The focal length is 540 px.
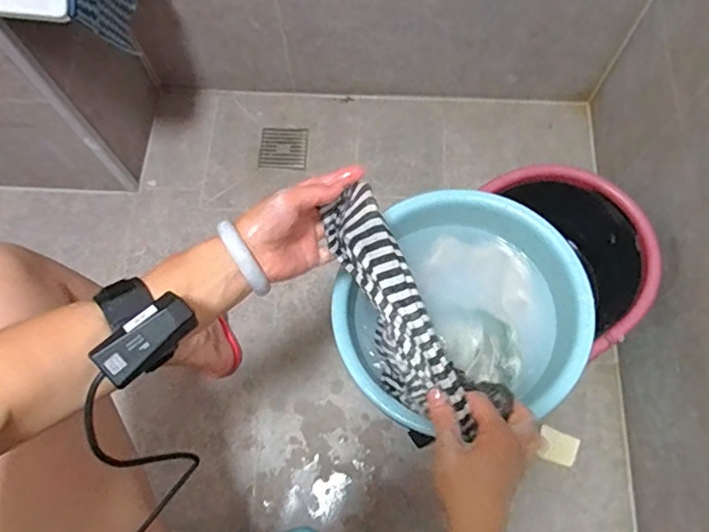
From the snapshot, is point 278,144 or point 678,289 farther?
point 278,144

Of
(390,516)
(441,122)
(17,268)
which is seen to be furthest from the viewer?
(441,122)

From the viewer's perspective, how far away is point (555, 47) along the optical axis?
947mm

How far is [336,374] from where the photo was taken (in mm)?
918

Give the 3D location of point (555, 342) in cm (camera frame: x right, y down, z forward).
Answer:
(23.1, 8.8, 61.7)

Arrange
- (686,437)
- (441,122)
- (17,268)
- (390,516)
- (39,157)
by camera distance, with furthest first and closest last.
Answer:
(441,122)
(39,157)
(390,516)
(686,437)
(17,268)

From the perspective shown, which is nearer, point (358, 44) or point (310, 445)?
point (310, 445)

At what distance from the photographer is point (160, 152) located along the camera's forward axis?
1084 mm

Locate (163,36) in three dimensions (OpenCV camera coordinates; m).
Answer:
(-0.352, -0.423, 0.992)

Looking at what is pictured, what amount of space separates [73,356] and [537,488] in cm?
73.4

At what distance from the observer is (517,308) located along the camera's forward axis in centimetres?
65.8

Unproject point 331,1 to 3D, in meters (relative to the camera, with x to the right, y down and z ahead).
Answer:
(-0.039, -0.448, 0.913)

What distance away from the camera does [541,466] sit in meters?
0.861

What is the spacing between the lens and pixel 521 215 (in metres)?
0.630

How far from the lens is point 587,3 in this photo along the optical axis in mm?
861

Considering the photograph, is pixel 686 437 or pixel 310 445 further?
pixel 310 445

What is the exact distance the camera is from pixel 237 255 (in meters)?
0.436

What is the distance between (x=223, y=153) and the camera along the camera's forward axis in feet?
3.601

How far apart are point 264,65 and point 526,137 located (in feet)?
1.760

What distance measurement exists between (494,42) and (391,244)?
61.5 centimetres

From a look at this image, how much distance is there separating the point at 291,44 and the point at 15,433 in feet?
2.756

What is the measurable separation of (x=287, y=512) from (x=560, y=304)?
21.20 inches

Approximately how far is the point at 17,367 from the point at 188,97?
864 millimetres
